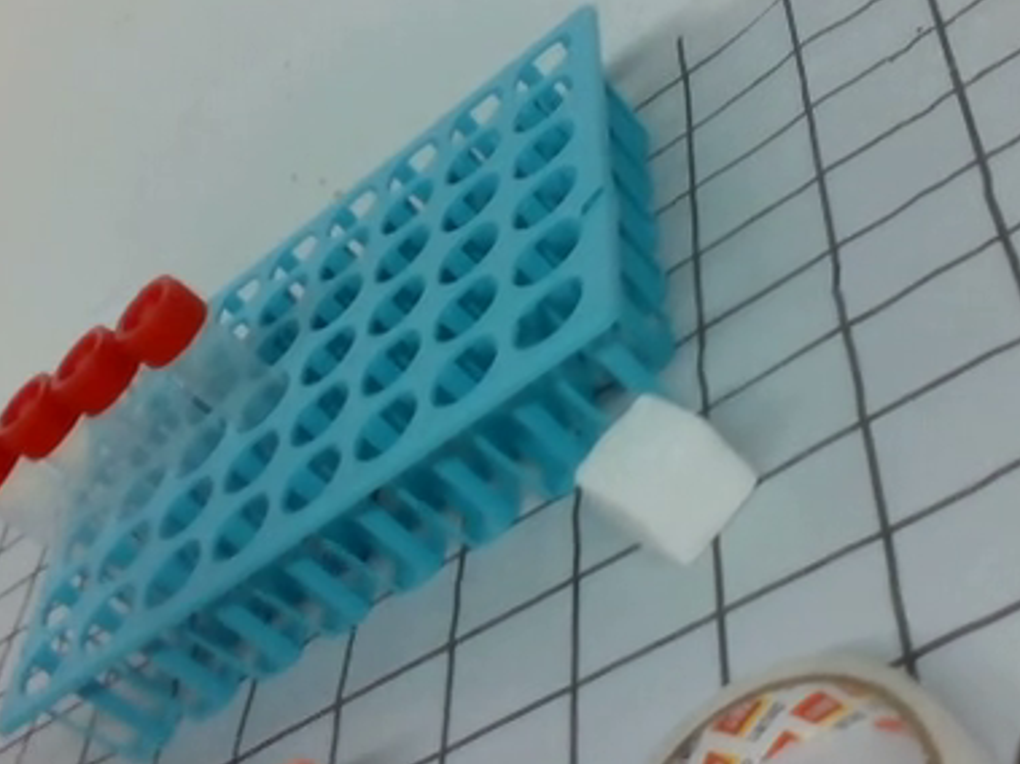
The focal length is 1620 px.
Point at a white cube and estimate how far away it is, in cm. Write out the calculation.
Position in the image: (663, 477)
Edges: (608, 428), (725, 523)
Span in the image = sqrt((725 - 608)^2 + (523 - 428)^2) = 151 px
Real span ≈ 3.7 cm
Distance = focal length * real span / span in the image = 1620 * 3.7 / 151 = 39.7 cm
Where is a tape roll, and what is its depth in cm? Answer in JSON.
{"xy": [760, 719], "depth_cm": 34.4}
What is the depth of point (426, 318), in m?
0.481
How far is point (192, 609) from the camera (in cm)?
48.1
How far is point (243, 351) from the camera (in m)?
0.542
